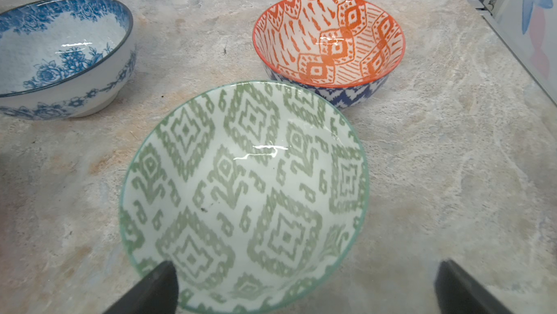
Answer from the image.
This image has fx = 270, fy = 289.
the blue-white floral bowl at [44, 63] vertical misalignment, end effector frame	Up by 22 millimeters
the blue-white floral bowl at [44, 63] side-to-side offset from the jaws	Left by 228 millimeters
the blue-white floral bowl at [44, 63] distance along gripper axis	178 millimeters
